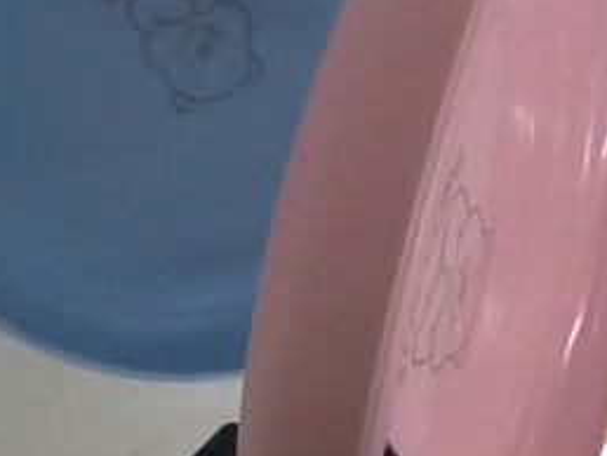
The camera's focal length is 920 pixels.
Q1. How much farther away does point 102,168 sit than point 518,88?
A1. 9.0 centimetres farther.

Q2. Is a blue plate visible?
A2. yep

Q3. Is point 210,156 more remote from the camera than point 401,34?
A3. yep

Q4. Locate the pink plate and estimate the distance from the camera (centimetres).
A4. 516,217, 19.7 centimetres

